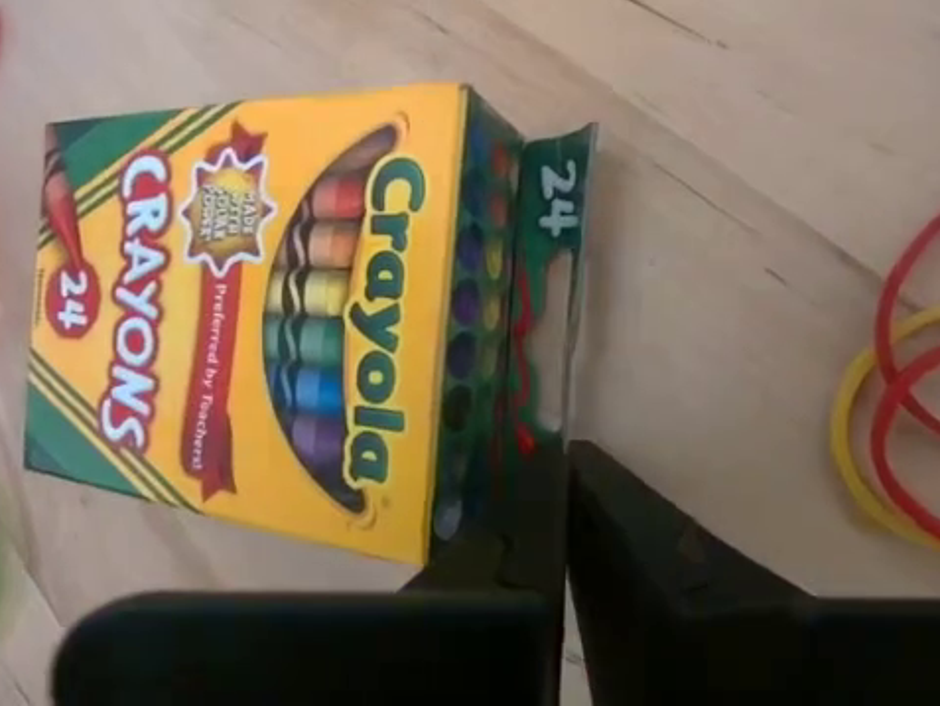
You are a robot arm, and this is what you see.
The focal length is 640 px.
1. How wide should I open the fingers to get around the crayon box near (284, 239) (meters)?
Somewhere near 0.071 m.
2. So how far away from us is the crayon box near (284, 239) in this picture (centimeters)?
Approximately 10.2 cm.
